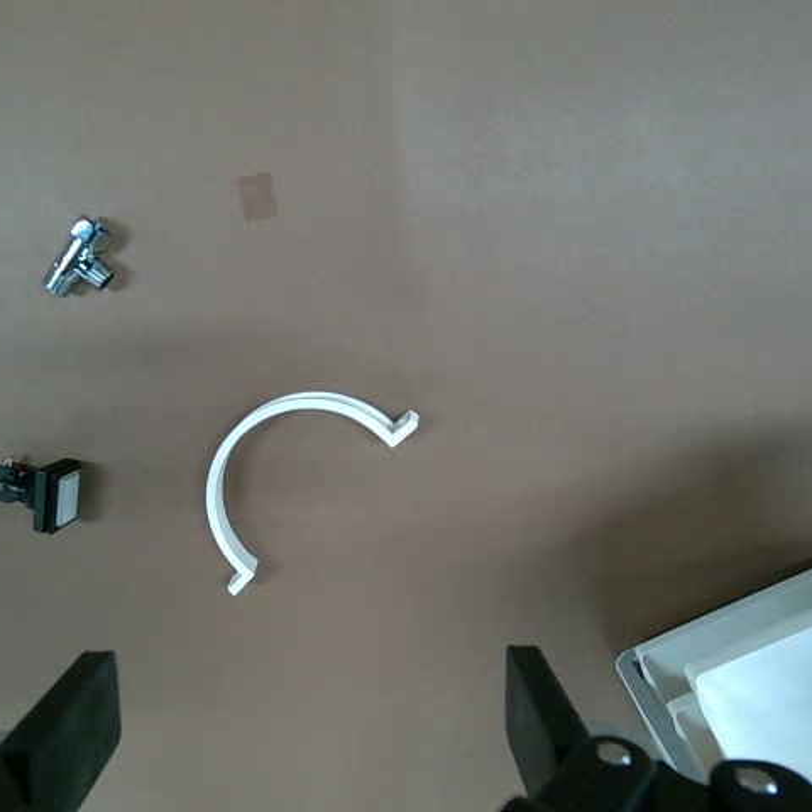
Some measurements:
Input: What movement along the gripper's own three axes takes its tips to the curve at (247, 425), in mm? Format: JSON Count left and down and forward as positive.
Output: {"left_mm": 70, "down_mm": -25, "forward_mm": 321}
